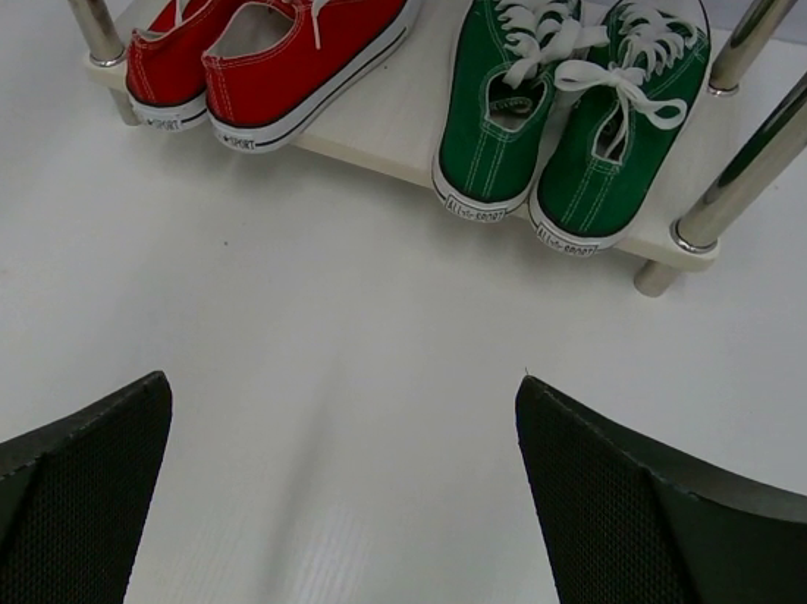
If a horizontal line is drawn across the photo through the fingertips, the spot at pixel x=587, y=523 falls below it.
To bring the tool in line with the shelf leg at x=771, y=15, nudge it right.
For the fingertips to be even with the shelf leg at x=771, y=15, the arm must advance 0.33 m.
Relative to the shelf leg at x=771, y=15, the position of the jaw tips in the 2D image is lower.
